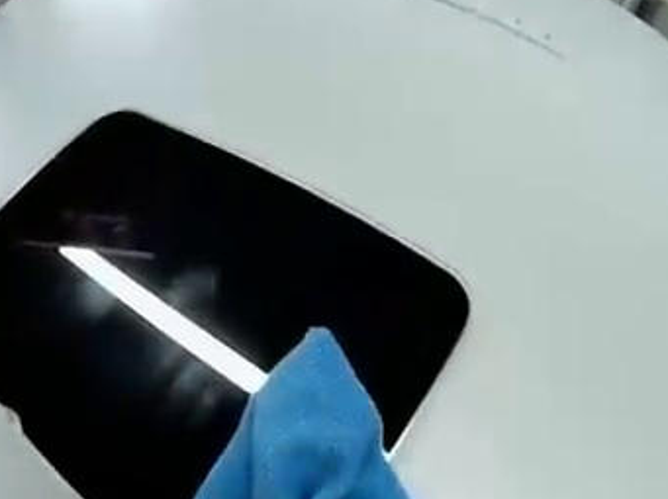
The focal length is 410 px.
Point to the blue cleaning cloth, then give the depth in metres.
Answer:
(304,447), 0.096 metres

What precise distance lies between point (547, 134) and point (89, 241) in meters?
0.281

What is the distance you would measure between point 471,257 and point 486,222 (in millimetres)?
25

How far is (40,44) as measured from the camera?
11.79 inches

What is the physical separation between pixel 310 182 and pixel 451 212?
69 millimetres

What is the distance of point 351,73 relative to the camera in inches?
10.12

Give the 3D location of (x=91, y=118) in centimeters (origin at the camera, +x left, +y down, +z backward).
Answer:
(14.7, -9.2, -22.2)

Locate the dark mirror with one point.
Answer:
(126, 349)

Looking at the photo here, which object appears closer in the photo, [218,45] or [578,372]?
[578,372]

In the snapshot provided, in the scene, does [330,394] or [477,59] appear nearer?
[330,394]

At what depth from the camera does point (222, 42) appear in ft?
0.904

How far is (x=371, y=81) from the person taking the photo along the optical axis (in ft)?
0.833

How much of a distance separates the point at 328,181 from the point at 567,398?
0.483 ft

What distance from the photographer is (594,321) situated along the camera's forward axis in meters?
0.174

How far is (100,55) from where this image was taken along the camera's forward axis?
10.63 inches

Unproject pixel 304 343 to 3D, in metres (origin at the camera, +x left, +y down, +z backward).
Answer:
(0.009, 0.028, -0.122)

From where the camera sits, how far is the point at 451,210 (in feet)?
0.648

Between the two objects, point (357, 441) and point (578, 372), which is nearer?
point (357, 441)

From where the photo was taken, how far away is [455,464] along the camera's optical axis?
0.435 ft
